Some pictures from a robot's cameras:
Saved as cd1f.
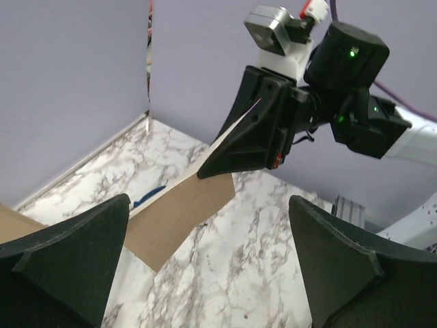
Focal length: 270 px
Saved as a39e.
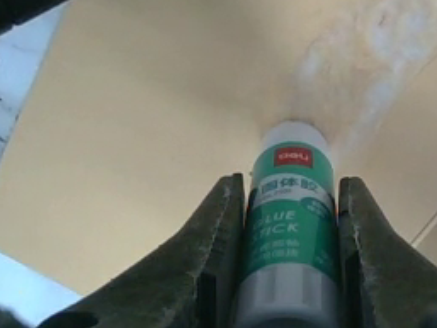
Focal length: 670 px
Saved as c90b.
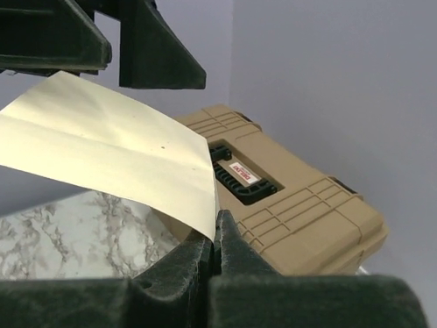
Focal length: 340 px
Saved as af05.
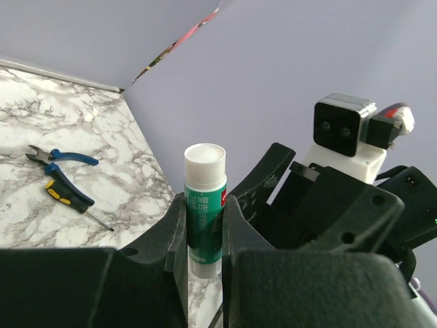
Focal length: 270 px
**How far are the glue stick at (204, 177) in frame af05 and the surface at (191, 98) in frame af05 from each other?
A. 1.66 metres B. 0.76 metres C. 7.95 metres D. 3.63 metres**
B. 0.76 metres

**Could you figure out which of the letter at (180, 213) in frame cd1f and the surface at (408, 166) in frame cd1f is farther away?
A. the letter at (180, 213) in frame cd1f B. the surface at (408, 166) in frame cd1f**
B. the surface at (408, 166) in frame cd1f

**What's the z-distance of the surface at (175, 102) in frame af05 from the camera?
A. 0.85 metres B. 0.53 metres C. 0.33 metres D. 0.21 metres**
A. 0.85 metres

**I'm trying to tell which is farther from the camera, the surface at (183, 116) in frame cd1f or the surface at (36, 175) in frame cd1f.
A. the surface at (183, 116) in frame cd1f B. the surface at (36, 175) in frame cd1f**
A. the surface at (183, 116) in frame cd1f

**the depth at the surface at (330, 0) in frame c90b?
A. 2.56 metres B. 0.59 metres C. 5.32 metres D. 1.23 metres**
B. 0.59 metres

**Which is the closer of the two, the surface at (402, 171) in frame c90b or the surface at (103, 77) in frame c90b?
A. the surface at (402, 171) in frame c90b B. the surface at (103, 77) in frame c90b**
A. the surface at (402, 171) in frame c90b

